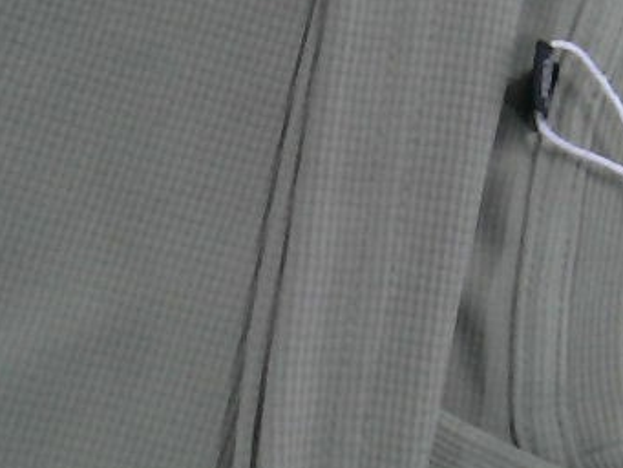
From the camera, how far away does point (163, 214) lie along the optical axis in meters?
0.167

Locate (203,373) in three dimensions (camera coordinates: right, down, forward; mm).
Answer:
(-21, 28, 166)

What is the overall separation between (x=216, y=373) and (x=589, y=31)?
10.5cm

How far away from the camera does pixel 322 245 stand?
0.170 meters

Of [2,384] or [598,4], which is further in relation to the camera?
[598,4]

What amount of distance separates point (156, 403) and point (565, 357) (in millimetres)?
84

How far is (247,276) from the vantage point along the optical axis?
16.8 centimetres

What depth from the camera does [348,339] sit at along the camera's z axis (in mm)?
169

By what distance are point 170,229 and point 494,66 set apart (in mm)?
74

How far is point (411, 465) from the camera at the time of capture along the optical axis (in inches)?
6.63

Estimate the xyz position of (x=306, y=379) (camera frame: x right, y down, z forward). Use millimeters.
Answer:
(-1, 29, 167)

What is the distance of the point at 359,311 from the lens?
170 mm

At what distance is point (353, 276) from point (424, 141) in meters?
0.031

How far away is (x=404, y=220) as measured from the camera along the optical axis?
17.3 centimetres

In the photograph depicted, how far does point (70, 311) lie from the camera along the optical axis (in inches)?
6.46

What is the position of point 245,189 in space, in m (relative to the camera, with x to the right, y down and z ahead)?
(-0.013, -0.009, 0.170)

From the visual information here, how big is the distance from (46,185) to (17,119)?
14mm

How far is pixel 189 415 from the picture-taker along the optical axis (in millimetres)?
165

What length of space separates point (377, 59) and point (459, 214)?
0.118 ft
